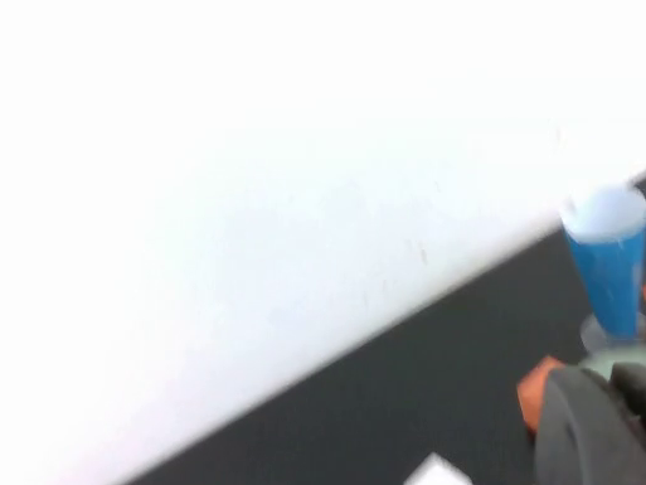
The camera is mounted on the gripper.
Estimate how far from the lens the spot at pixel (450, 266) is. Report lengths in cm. The spot at pixel (450, 266) lies at roughly 70.9 centimetres from the camera.
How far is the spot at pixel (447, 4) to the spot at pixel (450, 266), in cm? The distance separating the spot at pixel (447, 4) and the spot at pixel (450, 266) is roughly 24.2 centimetres.
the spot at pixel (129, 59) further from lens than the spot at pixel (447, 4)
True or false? False.
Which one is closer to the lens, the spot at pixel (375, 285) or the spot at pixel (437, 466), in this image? When the spot at pixel (375, 285) and the spot at pixel (437, 466) are compared by distance to the camera, the closer is the spot at pixel (437, 466).
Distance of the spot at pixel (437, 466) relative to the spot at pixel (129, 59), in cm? The spot at pixel (437, 466) lies at a distance from the spot at pixel (129, 59) of about 34.1 centimetres.
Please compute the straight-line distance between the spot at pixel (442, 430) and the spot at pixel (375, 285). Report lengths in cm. The Euclidean distance from the spot at pixel (442, 430) to the spot at pixel (375, 285) measures 14.4 centimetres.
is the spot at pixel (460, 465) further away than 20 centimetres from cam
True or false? True.
